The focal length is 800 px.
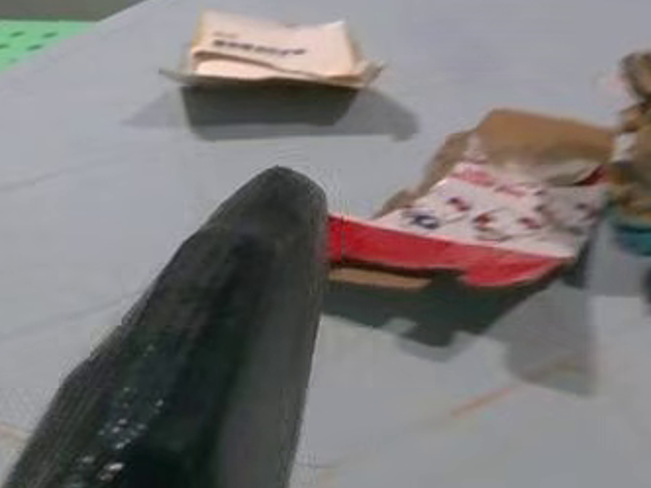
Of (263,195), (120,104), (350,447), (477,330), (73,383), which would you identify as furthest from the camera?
(120,104)

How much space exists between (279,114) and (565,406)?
0.823 ft

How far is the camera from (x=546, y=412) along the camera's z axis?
263 mm

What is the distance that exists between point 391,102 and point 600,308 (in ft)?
0.666

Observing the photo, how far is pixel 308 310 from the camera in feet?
0.307

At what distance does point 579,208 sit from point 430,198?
69 millimetres

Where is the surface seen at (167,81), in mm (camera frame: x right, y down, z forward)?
(-96, -101, 499)

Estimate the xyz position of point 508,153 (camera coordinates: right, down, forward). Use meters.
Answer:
(0.091, -0.045, 0.384)

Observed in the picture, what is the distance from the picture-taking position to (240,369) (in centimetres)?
6.7

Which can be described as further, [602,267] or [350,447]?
[602,267]

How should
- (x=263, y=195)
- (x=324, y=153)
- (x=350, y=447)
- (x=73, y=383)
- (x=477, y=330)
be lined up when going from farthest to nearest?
(x=324, y=153)
(x=477, y=330)
(x=350, y=447)
(x=263, y=195)
(x=73, y=383)

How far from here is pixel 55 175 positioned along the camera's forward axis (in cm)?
40.7

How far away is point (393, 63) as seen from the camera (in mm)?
510

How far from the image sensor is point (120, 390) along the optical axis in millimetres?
65

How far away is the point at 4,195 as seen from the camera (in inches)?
15.46

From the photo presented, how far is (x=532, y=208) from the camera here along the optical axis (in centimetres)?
35.4

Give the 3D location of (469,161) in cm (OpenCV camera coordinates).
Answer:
(7.1, -4.0, 38.3)

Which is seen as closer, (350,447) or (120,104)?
(350,447)

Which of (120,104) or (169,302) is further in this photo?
(120,104)

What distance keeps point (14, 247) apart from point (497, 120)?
0.233m

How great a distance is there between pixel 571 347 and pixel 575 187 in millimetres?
106

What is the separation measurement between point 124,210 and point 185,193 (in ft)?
0.093

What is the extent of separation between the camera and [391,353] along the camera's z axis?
0.292 meters
